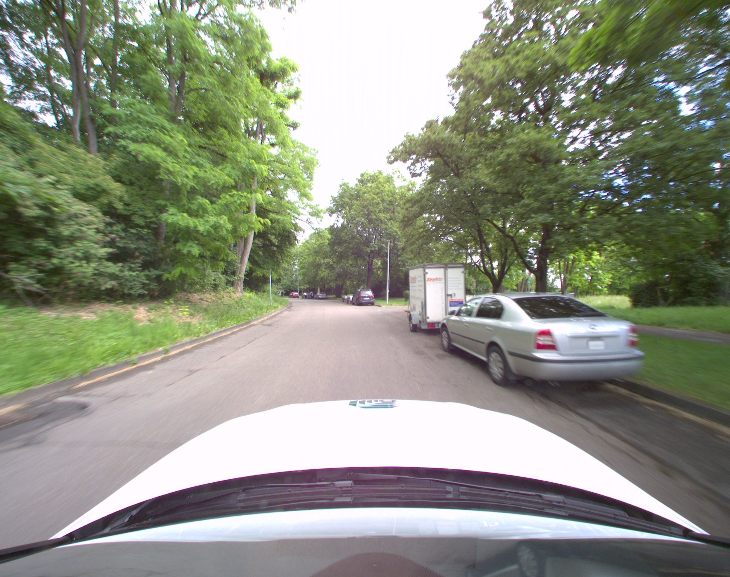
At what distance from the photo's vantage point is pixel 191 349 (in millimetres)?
7757

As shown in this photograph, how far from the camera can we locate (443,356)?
6532 mm

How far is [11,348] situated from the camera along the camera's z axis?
4915 millimetres

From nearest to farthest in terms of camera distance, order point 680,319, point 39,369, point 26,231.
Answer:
point 39,369 < point 26,231 < point 680,319

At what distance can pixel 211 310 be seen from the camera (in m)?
12.2

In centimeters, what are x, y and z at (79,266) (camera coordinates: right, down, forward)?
(-652, -51, 679)

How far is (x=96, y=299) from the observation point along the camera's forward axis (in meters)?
8.55

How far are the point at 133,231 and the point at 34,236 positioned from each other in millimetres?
3649

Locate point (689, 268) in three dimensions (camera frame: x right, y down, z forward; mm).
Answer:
(19657, -1172, 17415)

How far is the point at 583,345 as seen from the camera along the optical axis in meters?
3.79

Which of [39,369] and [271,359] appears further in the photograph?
[271,359]

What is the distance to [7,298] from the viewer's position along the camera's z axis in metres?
6.47

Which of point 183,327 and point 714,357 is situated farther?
point 183,327

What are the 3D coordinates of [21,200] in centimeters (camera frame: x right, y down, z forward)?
(-624, -157, 541)

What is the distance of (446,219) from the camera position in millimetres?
11689

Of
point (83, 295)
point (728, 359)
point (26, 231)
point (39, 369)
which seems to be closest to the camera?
point (39, 369)

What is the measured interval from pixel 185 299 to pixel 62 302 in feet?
16.4

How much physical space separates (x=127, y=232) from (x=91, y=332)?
442cm

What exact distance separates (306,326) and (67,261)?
23.9 feet

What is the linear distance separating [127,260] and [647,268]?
1248 inches

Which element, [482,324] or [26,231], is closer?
[482,324]

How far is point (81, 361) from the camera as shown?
5.22 m

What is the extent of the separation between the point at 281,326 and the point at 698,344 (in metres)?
12.6
